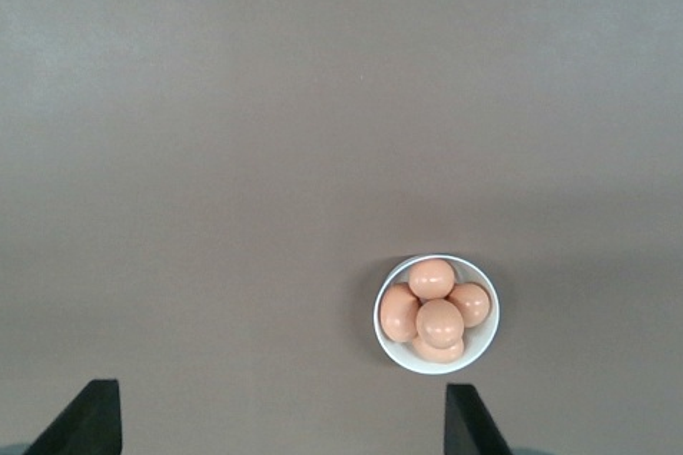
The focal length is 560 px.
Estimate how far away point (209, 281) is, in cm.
55.8
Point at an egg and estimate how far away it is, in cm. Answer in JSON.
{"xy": [430, 278], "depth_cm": 50.8}
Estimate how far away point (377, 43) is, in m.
0.522
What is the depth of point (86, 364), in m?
0.571
